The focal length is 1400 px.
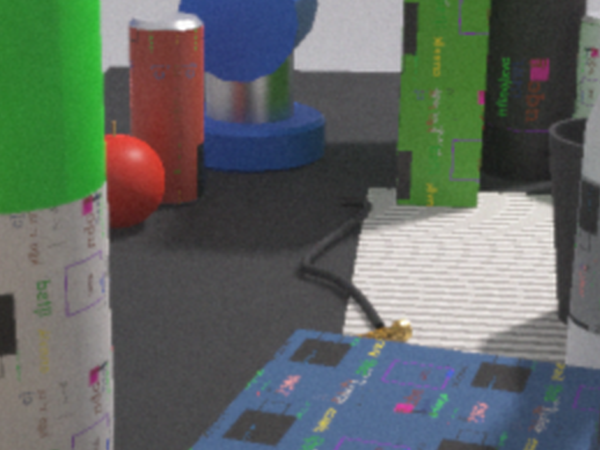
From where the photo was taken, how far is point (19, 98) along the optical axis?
18.14 inches

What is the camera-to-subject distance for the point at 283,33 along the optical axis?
1.080 metres

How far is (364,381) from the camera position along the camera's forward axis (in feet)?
2.049

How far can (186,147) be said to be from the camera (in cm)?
100.5

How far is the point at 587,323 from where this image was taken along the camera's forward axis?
682mm

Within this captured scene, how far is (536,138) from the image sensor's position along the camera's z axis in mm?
1091

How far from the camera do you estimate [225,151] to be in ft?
3.622
